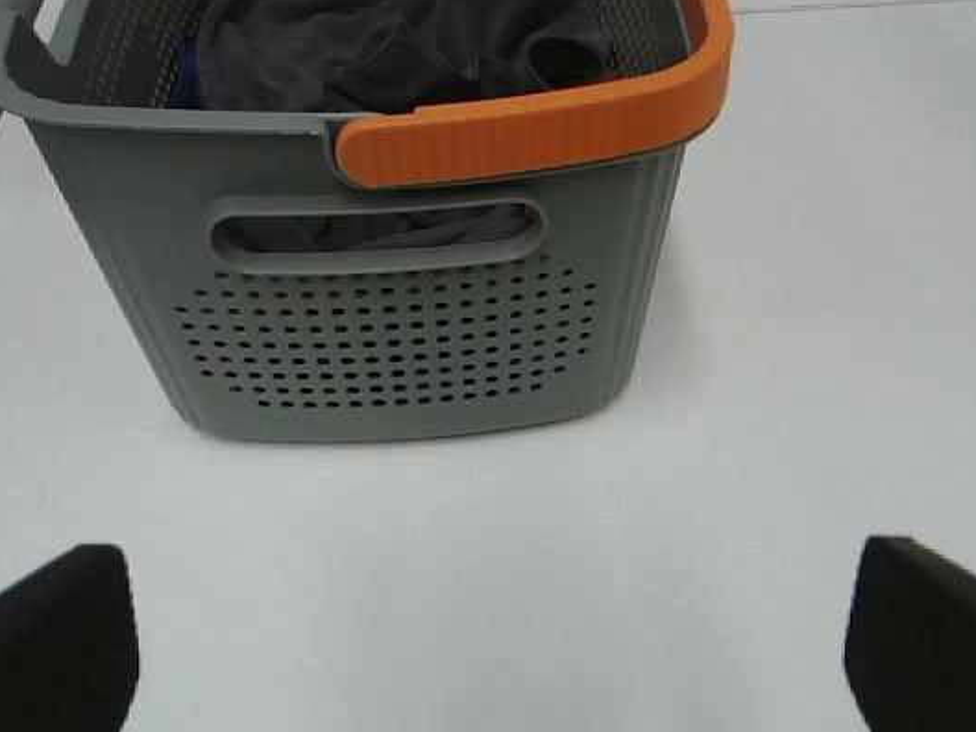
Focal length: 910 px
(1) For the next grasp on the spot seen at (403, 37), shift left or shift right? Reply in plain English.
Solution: Left.
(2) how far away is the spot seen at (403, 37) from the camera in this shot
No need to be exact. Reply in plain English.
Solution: Around 472 millimetres.
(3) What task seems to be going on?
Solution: The gripper seems to be handling dark cloth items, perhaps taking them out of a basket or putting them in.
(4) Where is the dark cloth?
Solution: The dark cloth is inside the gray basket.
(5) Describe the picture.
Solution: A gray perforated plastic basket with an orange handle holds dark fabric on a plain white surface, with two black gripper fingertips at the lower corners.
